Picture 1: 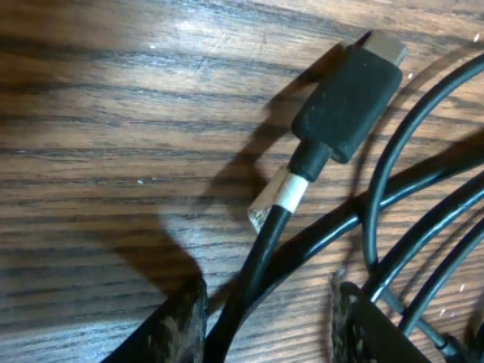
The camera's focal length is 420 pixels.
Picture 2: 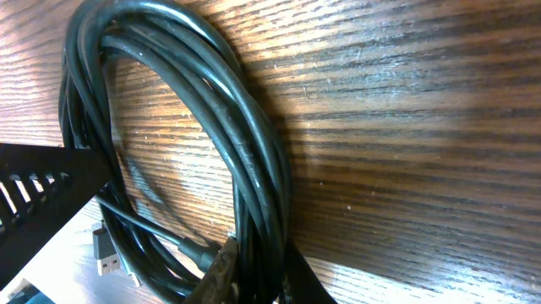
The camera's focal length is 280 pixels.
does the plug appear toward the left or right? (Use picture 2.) Left
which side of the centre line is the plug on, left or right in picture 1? Right
